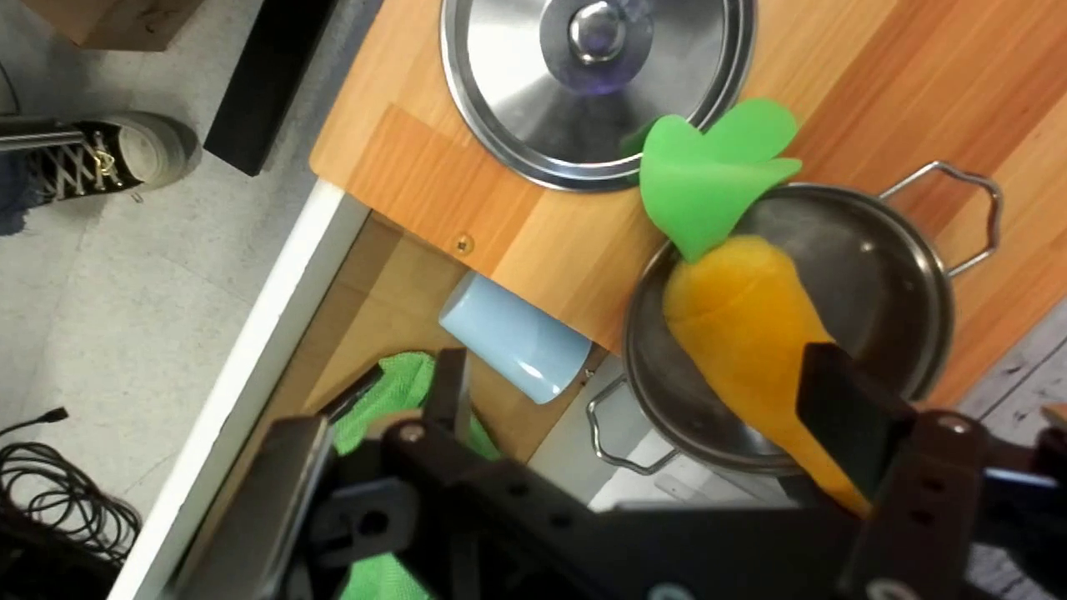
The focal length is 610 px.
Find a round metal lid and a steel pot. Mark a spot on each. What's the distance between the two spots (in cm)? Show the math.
Round metal lid: at (568, 69), depth ≈ 19.8 cm
Steel pot: at (876, 277), depth ≈ 20.0 cm
Offset across the image ≈ 12.1 cm
Depth offset = 20.0 - 19.8 = 0.2 cm
Distance = √(offset across the image² + depth offset²) = √(12.1² + 0.2²) = 12.1 cm
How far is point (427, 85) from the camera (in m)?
0.203
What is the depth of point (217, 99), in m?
0.778
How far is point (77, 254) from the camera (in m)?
0.858
